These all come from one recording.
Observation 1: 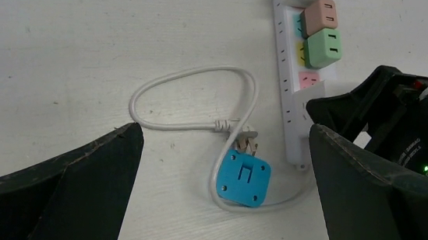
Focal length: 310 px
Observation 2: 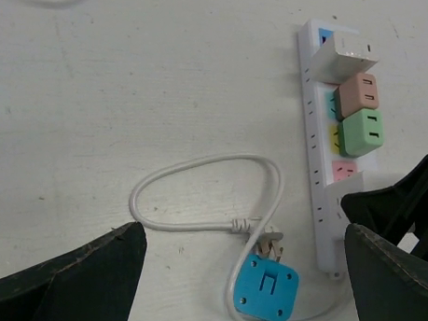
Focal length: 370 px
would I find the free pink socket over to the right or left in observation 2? right
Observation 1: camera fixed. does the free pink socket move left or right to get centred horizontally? left
